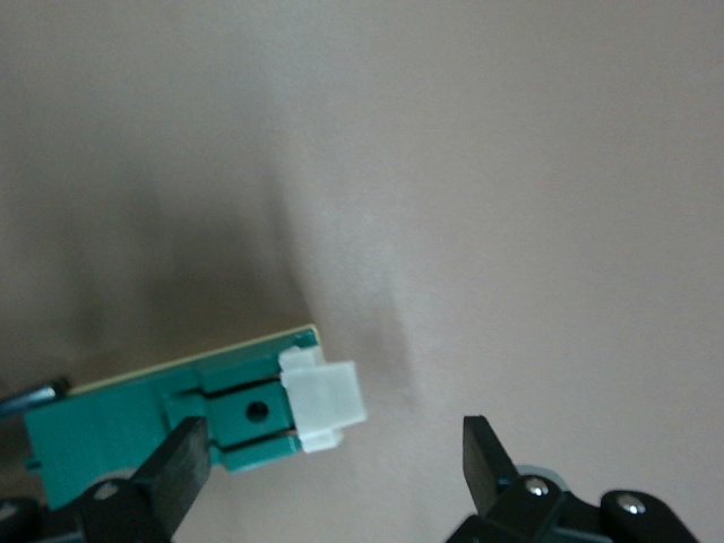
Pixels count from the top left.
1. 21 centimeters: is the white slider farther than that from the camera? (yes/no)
no
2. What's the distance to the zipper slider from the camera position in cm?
I can't spot any zipper slider.
